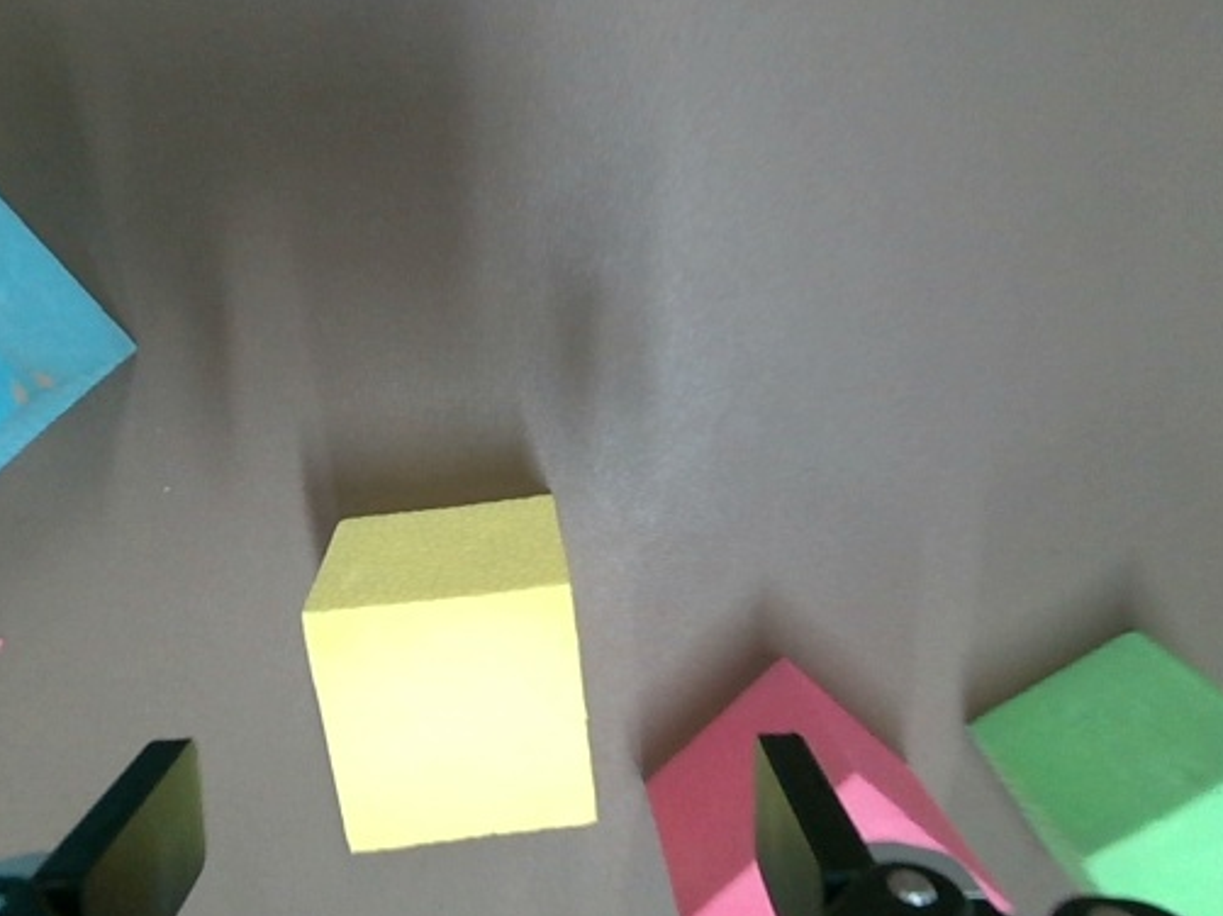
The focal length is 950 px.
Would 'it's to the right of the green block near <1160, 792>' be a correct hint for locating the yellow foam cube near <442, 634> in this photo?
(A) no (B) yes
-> A
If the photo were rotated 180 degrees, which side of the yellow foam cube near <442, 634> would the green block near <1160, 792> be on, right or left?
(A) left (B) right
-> A
